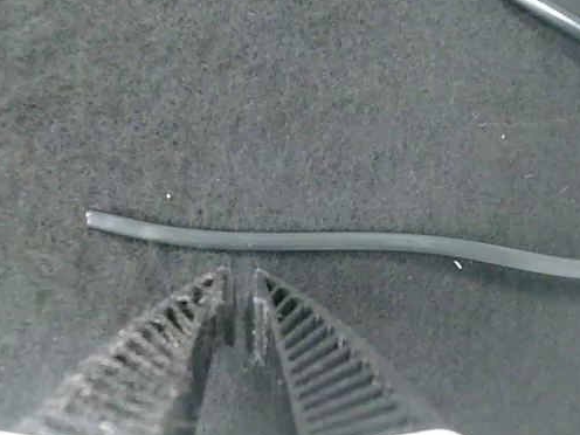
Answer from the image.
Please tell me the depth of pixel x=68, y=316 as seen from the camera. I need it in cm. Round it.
13
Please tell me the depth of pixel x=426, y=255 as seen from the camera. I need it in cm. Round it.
16
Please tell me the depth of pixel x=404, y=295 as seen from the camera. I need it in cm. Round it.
16
